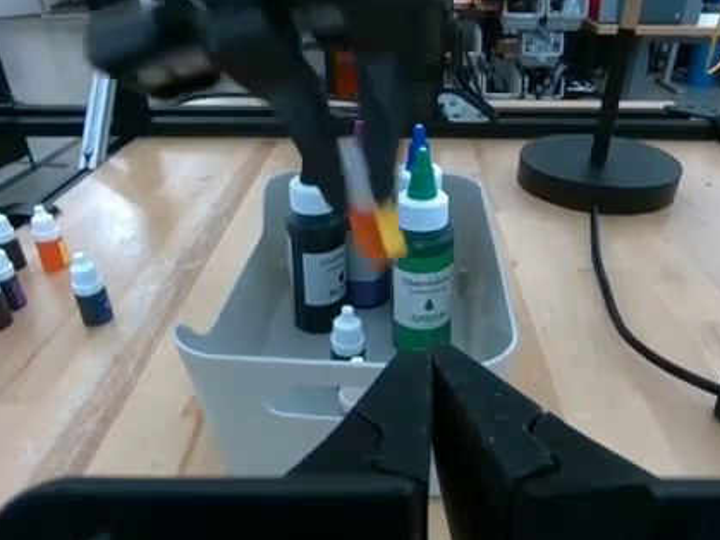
**what depth is the small white cap seen at 346,337 at
I need it in meters. Tell me briefly.**
Roughly 0.288m.

**Quick one: depth of the surface at 710,425 (meters)? Answer in a sentence.**
It's about 0.283m away.

**Between the small white cap seen at 346,337 and the surface at 50,92, what's the distance (meters)? Tell me briefly.**
Around 3.523m.

**Depth reading at the surface at 67,186 (meters)? Answer in a sentence.**
The camera is 0.573m from the surface at 67,186.

